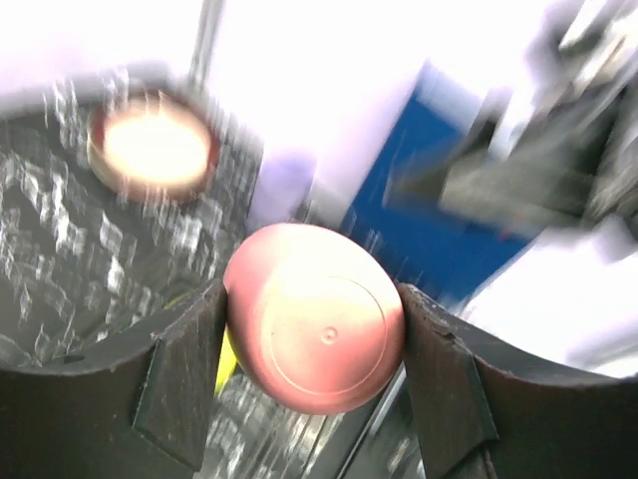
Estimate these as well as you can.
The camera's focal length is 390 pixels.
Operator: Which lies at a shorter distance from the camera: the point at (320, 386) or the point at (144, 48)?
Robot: The point at (320, 386)
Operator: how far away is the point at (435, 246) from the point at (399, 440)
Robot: Approx. 312 mm
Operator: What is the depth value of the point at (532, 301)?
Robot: Approx. 713 mm
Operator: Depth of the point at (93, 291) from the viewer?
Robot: Approx. 500 mm
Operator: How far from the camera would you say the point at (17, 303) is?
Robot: Approx. 455 mm
